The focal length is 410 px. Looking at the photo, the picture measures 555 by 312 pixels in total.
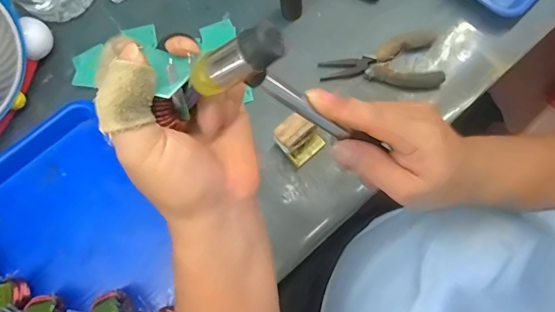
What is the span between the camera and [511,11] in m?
0.512

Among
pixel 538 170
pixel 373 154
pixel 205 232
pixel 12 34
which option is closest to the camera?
pixel 205 232

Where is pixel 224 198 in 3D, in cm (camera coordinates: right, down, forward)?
(-3.2, 2.6, 26.2)

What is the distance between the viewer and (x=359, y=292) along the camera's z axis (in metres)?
0.384

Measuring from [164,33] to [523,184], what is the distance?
488 mm

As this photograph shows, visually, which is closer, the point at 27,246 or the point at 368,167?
the point at 368,167

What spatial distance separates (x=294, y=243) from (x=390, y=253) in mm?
170

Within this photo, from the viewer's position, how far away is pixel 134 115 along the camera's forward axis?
22.7 centimetres

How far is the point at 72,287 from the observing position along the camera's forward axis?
502 millimetres

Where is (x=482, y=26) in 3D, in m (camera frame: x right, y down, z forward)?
(0.291, -0.183, 0.551)

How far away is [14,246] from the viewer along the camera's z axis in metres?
0.520

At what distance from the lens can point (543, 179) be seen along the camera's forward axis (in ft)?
1.089

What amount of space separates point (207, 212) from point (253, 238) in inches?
1.67

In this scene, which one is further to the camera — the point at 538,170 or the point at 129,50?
the point at 538,170

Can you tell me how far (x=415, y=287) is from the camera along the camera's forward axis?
348mm

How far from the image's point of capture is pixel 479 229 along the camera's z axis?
356mm

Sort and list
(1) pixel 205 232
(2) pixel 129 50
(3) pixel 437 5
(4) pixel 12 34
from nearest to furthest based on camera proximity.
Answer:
1. (2) pixel 129 50
2. (1) pixel 205 232
3. (4) pixel 12 34
4. (3) pixel 437 5

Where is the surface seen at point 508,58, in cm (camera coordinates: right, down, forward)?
(30.5, -12.8, 51.3)

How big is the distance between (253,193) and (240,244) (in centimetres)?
3.3

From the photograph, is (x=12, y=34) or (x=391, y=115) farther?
(x=12, y=34)

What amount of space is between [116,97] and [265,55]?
0.083m

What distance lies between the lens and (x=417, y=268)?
0.355 meters

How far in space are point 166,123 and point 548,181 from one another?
1.003 feet
